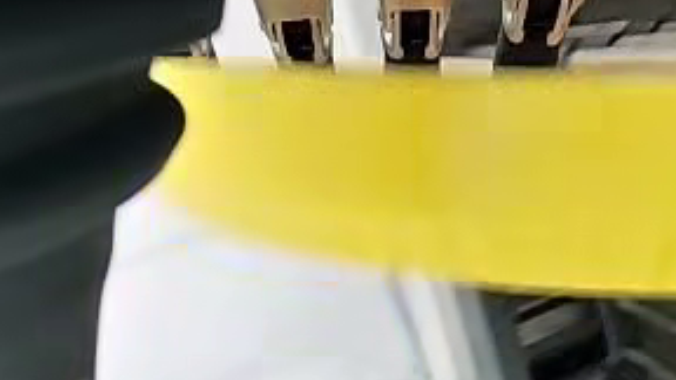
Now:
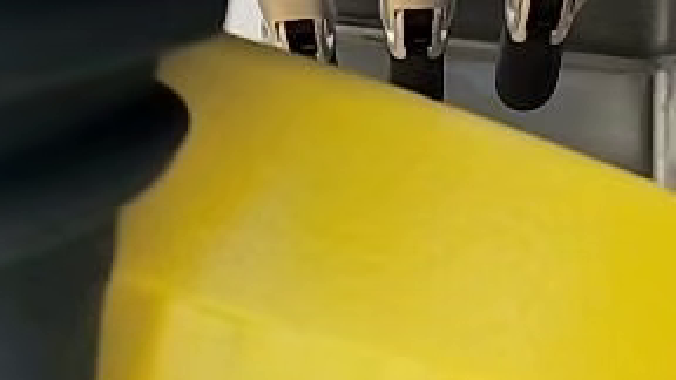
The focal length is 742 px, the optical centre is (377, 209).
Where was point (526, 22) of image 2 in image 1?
on the gripper
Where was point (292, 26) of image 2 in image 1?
on the gripper
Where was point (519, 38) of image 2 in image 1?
on the gripper
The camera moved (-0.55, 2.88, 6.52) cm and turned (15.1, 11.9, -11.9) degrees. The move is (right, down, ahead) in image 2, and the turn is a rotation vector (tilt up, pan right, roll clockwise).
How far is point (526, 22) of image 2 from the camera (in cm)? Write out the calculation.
In image 1: it moves with the camera, so can't triangulate
Depth by eye ≈ 16.3 cm
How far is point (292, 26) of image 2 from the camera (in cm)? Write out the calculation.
In image 1: it moves with the camera, so can't triangulate
Depth by eye ≈ 16.6 cm
